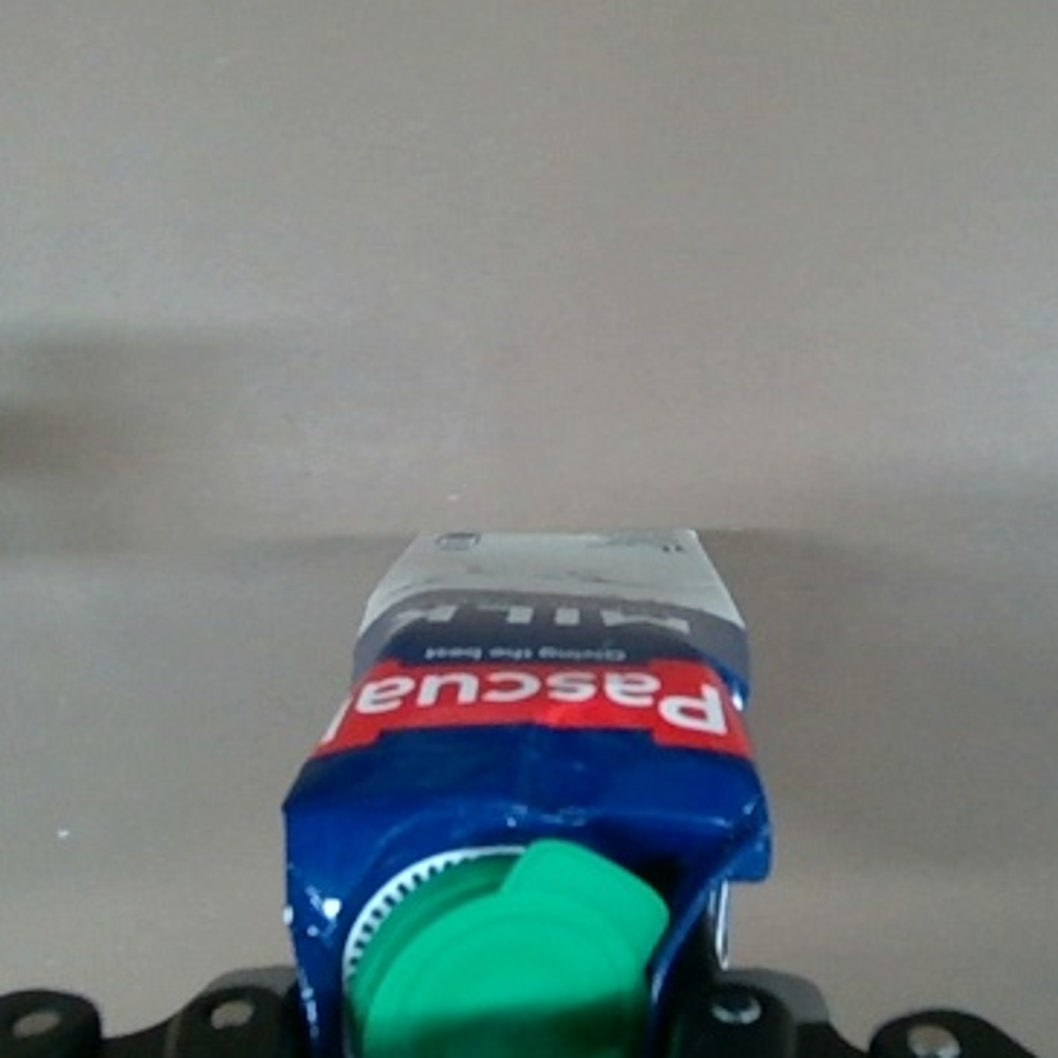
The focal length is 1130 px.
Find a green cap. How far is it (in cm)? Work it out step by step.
Pixel: (500, 992)
Edges: (352, 978), (638, 1041)
Size in pixels = √((638 − 352)² + (1041 − 978)²) = 293 px
Physical size ≈ 2.9 cm
Distance from the camera = focal length × physical size / size in pixels = 1130 × 2.9 / 293 = 11.2 cm
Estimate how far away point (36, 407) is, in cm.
36.9
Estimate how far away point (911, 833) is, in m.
0.389
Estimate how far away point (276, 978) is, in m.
0.123
